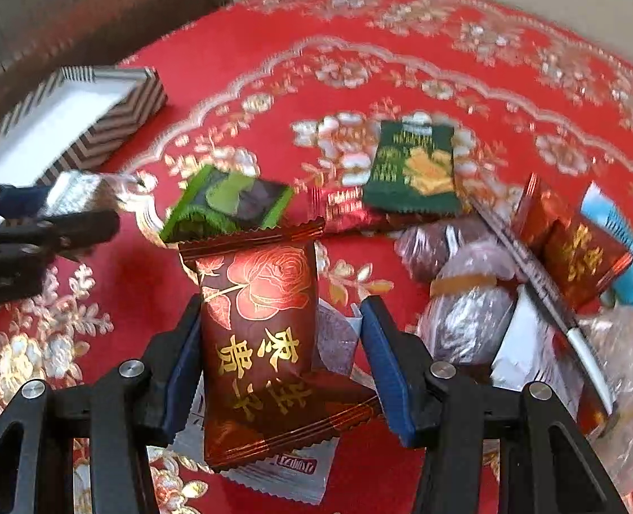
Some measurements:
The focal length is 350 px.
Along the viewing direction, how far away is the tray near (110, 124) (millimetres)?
Its depth is about 232 mm.

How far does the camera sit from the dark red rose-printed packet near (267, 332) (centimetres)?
Looks like 9.8 cm.

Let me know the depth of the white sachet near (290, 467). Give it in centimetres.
I'd estimate 12.2 cm.

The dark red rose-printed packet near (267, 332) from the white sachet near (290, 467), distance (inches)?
It's about 2.7 in.

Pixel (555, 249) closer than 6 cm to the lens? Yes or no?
no

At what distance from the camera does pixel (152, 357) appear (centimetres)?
Pixel (152, 357) sits about 8.1 cm away.

